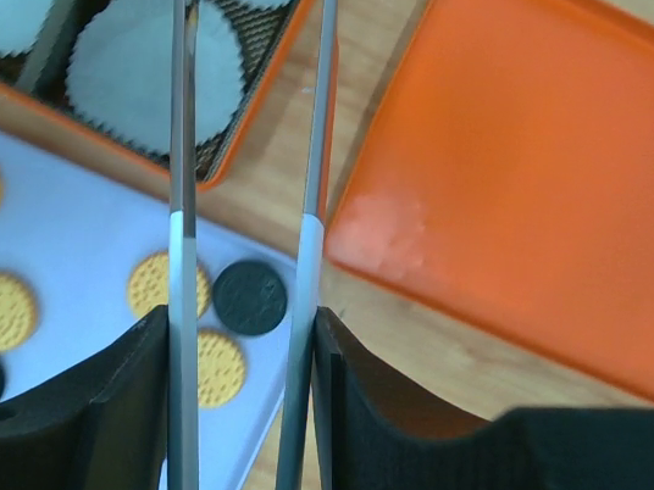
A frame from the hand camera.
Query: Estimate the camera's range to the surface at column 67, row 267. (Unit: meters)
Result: 0.298
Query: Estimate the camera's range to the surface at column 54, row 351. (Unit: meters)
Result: 0.303
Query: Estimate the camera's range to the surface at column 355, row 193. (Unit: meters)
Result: 0.323
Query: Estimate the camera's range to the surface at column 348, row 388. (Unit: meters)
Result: 0.089
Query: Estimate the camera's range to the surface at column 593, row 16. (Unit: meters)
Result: 0.332
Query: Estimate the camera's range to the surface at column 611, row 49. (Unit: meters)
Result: 0.338
